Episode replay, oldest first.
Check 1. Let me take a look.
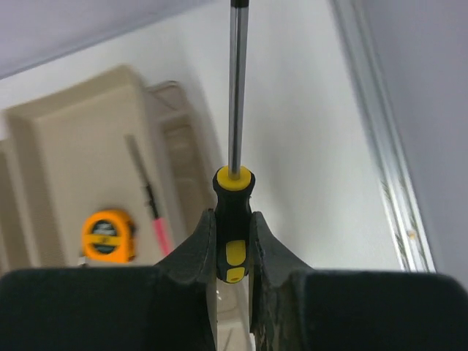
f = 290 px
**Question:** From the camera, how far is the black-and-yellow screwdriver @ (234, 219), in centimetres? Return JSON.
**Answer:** {"estimate_cm": 12.0}

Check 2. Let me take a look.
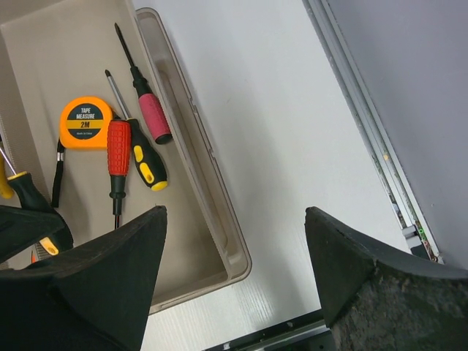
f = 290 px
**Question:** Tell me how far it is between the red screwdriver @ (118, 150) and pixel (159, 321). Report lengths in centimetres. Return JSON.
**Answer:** {"estimate_cm": 32.9}

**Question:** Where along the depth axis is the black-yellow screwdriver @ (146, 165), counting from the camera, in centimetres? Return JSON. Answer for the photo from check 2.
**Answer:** {"estimate_cm": 28.7}

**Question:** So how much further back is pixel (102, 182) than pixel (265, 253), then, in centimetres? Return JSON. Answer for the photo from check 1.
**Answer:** {"estimate_cm": 25.8}

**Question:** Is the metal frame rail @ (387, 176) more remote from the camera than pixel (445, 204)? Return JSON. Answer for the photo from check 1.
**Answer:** {"estimate": true}

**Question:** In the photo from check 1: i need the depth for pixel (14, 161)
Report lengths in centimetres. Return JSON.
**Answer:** {"estimate_cm": 33.0}

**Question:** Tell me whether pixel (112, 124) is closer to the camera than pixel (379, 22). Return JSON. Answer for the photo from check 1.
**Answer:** {"estimate": true}

